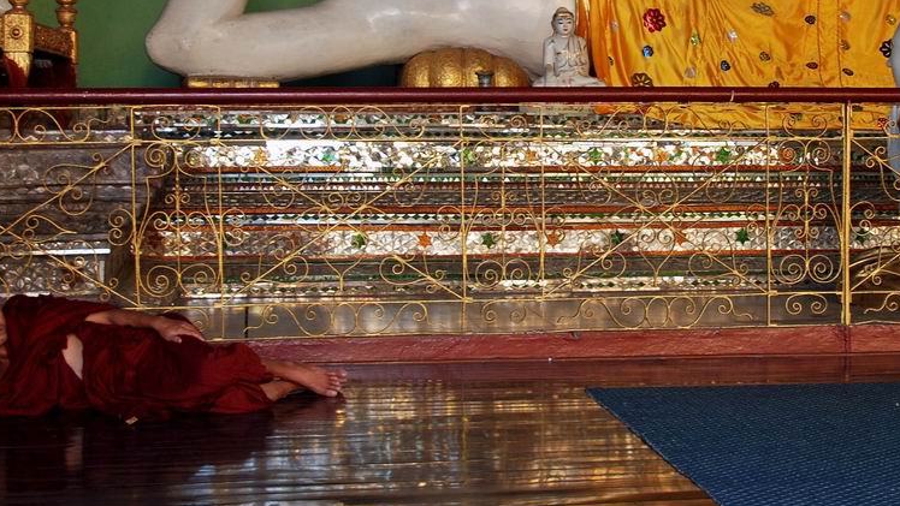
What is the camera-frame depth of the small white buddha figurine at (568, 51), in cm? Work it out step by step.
Opposite edges: (565, 7), (565, 87)
Real size parallel to the image plane ≈ 28.2 cm
Size in the image = 87 - 7 = 80 px
Focal length ≈ 1260 px
Distance = focal length * real size / size in the image = 1260 * 28.2 / 80 = 444.1 cm
